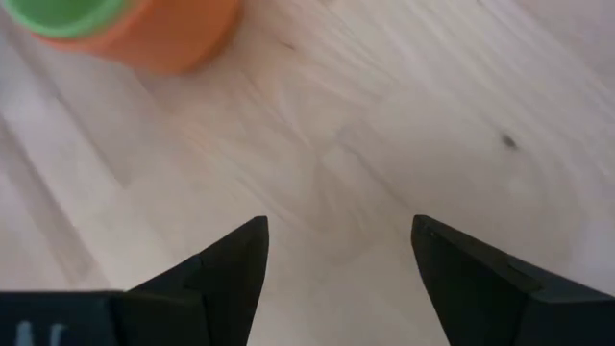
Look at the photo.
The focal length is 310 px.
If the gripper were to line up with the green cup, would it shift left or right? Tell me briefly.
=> Easy: left.
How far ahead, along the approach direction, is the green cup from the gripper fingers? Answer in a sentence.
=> The green cup is 0.9 inches ahead.
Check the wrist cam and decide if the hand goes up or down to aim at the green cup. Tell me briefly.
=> Up from the camera's view.
